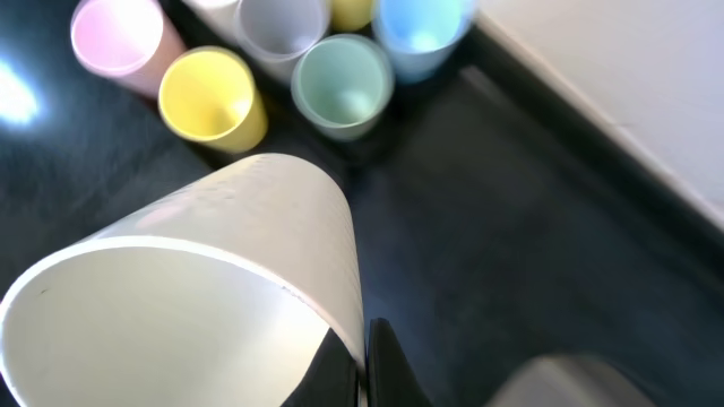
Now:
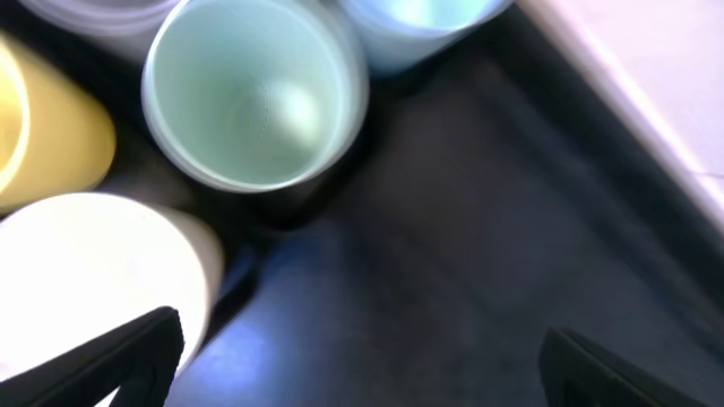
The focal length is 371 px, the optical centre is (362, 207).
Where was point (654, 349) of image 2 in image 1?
[560, 238]
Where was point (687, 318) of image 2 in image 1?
[578, 216]
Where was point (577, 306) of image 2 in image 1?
[496, 210]
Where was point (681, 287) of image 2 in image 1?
[568, 196]
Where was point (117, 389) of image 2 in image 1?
on the gripper
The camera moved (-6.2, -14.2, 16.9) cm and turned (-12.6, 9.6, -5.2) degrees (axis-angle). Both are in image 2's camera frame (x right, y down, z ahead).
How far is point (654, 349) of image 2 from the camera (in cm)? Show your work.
Same point in image 1: (560, 238)
Lens distortion: small
With the camera's turn undone = (560, 238) rotated by (12.6, -9.6, 5.2) degrees = (486, 171)
Parallax in y = 171 − 349 = -178 px
Pixels from centre = 171 − 207 = -36 px
Depth = (focal length × move down − pixels from centre × move ahead) ÷ parallax = (371 × (-14.2) − (-36) × 16.9) ÷ (-178) = (-5268.2 − (-608.4)) ÷ (-178) = -4659.8 ÷ (-178) = 26.2 cm
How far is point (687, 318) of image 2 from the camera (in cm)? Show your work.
Same point in image 1: (578, 216)
Lens distortion: small
With the camera's turn undone = (578, 216) rotated by (12.6, -9.6, 5.2) degrees = (506, 152)
Parallax in x = 506 − 687 = -181 px
Pixels from centre = 506 − 362 = 144 px
Depth = (focal length × move right − pixels from centre × move ahead) ÷ parallax = (371 × (-6.2) − 144 × 16.9) ÷ (-181) = (-2300.2 − 2433.6) ÷ (-181) = -4733.8 ÷ (-181) = 26.2 cm
